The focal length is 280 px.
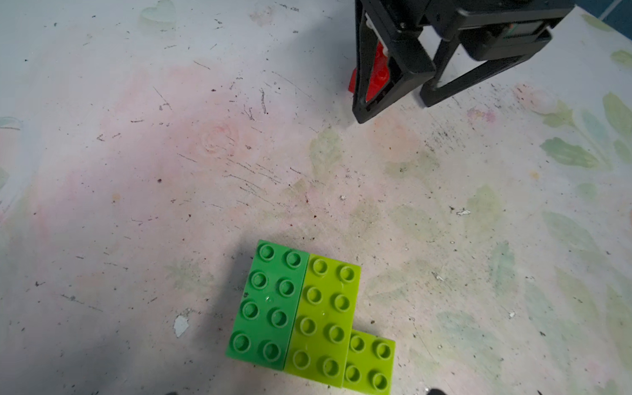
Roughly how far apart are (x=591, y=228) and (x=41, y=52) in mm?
492

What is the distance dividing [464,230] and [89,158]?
0.973 ft

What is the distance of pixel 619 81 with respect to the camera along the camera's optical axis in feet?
1.059

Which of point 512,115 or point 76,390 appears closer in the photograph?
point 76,390

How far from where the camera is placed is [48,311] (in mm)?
168

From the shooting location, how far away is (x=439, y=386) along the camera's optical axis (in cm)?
17.4

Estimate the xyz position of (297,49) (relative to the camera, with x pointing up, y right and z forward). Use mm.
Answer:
(131, -20, 290)

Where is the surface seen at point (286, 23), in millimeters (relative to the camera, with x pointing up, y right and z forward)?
(160, -31, 304)

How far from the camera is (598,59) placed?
33.5 cm

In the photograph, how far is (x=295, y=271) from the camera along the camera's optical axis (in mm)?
159

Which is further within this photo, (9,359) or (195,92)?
(195,92)

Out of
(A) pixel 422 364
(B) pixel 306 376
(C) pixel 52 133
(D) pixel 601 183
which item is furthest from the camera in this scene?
(D) pixel 601 183

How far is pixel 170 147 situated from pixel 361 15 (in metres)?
0.164

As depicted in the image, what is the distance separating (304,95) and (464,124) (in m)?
0.146

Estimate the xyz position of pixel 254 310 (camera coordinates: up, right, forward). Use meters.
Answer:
(-0.058, -0.034, 0.148)

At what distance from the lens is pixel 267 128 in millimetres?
247

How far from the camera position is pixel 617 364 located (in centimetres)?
19.5

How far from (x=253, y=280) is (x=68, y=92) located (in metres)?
0.234

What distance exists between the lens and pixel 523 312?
20.2cm

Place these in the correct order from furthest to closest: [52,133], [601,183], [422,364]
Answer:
[601,183]
[52,133]
[422,364]

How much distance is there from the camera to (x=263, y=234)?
20.5cm

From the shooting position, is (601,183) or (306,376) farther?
(601,183)

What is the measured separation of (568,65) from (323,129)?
0.274m
